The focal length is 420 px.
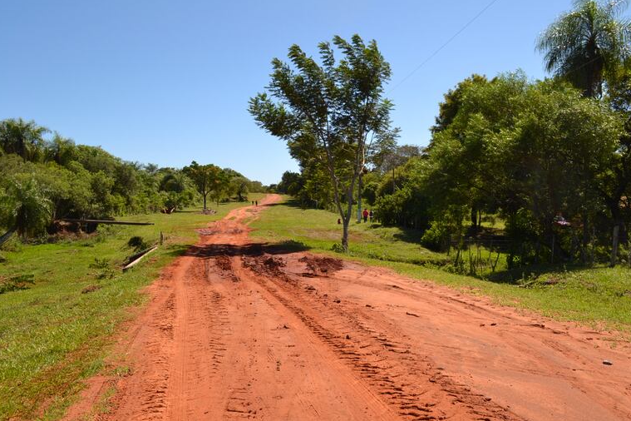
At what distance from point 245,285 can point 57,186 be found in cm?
3029

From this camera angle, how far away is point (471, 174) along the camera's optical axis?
62.5 ft

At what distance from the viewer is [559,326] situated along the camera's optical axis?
27.7 ft

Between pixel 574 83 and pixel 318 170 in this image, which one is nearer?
pixel 574 83

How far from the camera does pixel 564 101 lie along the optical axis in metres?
15.7

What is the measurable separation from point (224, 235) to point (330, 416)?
21550 mm

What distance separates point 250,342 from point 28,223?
2069 cm

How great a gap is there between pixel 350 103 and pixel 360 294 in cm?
1176

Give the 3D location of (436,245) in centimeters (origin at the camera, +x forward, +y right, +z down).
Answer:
(2593, 743, 218)

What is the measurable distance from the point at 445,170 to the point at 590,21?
32.4 feet

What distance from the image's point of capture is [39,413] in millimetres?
4921

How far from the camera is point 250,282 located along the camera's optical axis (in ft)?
40.9

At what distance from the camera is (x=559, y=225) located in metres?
19.8

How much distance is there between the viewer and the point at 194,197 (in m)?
66.7

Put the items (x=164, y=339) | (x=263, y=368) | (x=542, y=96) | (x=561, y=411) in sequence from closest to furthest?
1. (x=561, y=411)
2. (x=263, y=368)
3. (x=164, y=339)
4. (x=542, y=96)

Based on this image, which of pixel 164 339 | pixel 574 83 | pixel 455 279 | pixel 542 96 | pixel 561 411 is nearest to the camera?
pixel 561 411

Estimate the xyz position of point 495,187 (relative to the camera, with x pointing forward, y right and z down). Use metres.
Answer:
(19.16, 8.18, -1.04)

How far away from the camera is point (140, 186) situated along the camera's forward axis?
2079 inches

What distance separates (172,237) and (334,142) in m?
10.5

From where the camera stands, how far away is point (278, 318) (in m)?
8.67

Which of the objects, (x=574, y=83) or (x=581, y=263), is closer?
(x=581, y=263)

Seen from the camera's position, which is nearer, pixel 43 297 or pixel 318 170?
pixel 43 297

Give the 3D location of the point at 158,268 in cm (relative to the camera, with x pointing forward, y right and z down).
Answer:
(1500, -561, 206)
